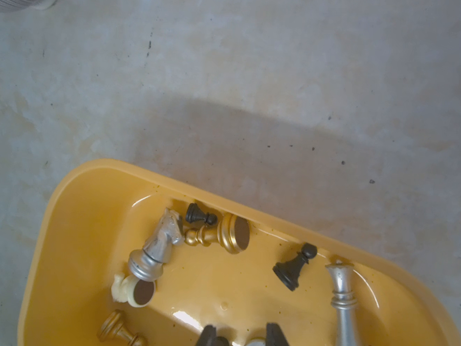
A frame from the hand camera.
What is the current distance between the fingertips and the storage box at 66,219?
About 0.145 m
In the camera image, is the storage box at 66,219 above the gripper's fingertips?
Yes
